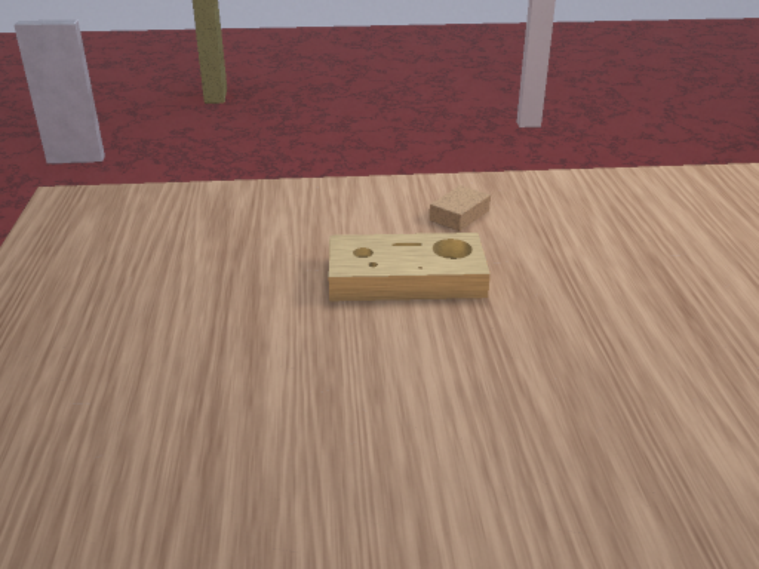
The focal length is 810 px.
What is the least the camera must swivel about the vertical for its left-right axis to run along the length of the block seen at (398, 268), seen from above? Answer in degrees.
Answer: 2
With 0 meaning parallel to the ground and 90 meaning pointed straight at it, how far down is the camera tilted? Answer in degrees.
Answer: 33
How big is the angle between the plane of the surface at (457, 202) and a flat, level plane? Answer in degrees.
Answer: 0
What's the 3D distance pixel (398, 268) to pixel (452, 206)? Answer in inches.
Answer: 6.3
